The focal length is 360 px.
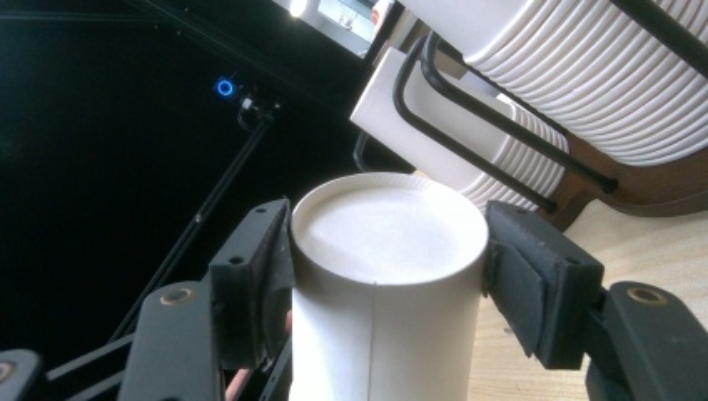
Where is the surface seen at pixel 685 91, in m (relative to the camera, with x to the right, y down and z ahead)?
(0.128, -0.042, 0.139)

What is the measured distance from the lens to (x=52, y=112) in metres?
1.18

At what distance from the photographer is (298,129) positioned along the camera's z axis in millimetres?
1506

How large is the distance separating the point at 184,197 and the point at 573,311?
1.37 meters

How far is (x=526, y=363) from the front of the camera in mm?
194

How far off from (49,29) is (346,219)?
1.61m

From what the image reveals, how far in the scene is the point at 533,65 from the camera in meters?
0.15

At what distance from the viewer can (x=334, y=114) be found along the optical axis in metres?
1.48

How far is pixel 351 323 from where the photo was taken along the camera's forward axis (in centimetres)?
8.4

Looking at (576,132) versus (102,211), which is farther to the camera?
(102,211)

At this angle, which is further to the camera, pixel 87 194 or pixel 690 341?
pixel 87 194

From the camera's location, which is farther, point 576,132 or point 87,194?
point 87,194

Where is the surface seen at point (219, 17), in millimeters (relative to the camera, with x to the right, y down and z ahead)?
(-509, -695, 1371)

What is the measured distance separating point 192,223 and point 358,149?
1144 mm

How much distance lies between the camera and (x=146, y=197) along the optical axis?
48.43 inches

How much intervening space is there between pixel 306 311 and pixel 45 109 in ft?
4.92

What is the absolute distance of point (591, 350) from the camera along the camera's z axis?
70 mm

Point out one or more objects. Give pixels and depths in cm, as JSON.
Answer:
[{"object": "cup", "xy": [376, 335], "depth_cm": 8.3}]
